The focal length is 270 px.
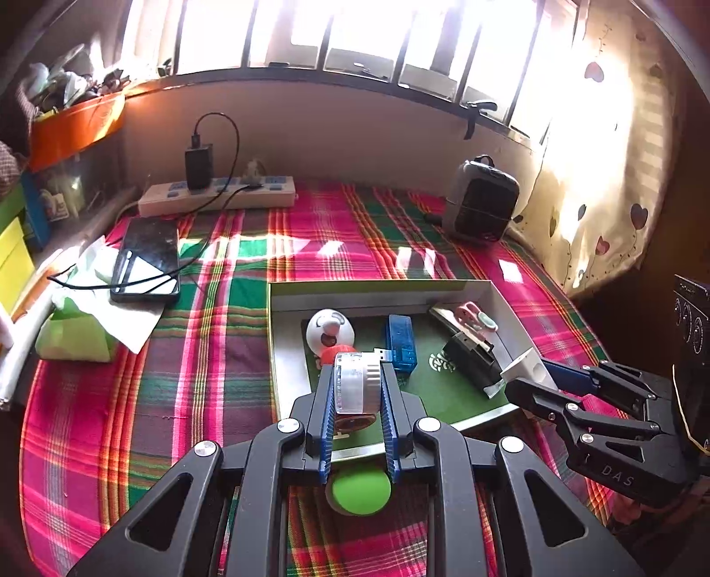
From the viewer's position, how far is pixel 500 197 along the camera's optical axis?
0.363 meters

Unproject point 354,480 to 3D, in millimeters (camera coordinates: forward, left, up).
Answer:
(129, 0, -99)

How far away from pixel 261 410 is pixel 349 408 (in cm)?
9.9

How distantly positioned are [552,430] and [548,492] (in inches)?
8.98

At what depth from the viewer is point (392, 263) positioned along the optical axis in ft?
1.092

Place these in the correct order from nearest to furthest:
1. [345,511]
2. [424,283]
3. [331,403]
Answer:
1. [331,403]
2. [345,511]
3. [424,283]

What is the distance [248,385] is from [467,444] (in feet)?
0.540

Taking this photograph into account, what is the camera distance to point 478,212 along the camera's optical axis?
0.382 meters

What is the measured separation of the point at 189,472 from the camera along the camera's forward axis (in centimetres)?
5.3

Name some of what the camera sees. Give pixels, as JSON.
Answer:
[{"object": "tray", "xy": [502, 295]}, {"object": "small white-and-clear round case", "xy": [357, 385]}]

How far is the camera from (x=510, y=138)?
47.1 centimetres

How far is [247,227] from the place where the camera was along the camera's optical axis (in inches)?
13.08

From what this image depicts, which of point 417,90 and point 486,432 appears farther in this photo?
point 417,90

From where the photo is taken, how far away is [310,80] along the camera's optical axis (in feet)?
1.174

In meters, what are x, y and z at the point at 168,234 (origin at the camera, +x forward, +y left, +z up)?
(0.277, 0.231, 0.084)

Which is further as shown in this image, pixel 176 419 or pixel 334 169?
pixel 334 169

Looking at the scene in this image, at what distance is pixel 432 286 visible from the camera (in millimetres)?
269

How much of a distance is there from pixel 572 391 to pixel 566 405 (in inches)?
1.94
